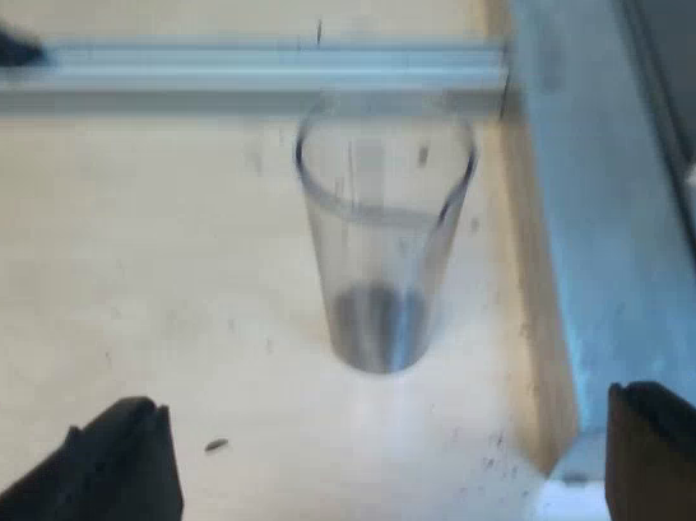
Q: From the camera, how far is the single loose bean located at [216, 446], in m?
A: It's 0.279 m away.
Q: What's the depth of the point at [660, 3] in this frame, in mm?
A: I'd estimate 327 mm.
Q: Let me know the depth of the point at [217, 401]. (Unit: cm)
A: I'd say 29.0 cm.
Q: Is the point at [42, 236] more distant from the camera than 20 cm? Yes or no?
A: Yes.
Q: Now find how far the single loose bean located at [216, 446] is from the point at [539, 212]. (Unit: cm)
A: Looks like 14.6 cm.
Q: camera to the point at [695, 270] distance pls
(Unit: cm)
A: 26.3 cm or so.
